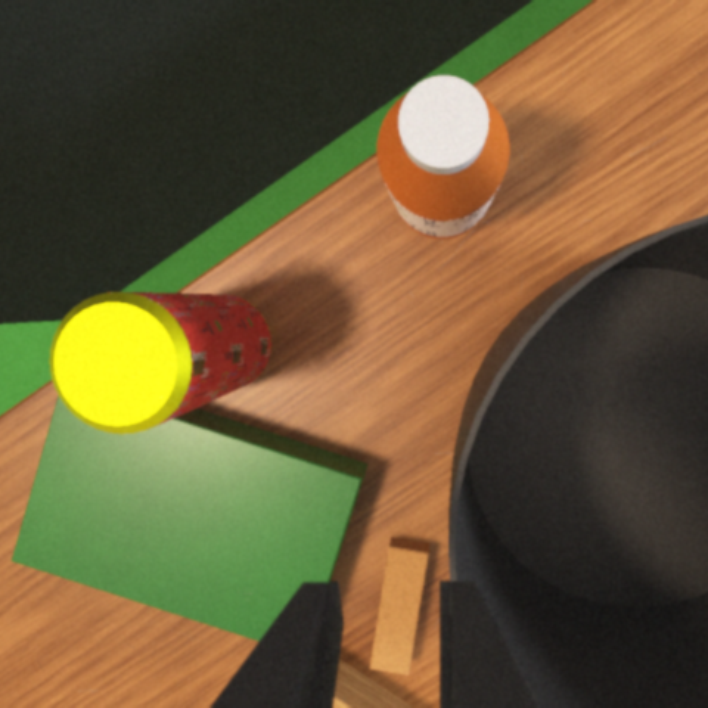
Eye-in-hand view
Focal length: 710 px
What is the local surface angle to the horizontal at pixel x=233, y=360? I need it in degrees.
approximately 90 deg
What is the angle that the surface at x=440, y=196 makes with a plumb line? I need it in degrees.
approximately 24 deg
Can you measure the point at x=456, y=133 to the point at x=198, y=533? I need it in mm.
approximately 246 millimetres
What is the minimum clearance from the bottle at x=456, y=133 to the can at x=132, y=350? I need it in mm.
approximately 92 millimetres
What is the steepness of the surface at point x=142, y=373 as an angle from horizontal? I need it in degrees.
approximately 0 deg
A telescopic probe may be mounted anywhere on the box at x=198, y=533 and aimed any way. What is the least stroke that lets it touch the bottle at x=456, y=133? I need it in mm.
approximately 129 millimetres
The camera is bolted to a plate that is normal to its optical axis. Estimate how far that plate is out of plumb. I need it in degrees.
approximately 82 deg
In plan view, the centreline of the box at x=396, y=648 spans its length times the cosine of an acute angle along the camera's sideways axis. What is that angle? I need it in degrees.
approximately 81 deg
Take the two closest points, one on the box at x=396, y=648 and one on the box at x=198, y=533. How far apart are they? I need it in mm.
approximately 25 millimetres
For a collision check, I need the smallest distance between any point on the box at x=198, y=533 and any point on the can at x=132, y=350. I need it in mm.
approximately 13 millimetres
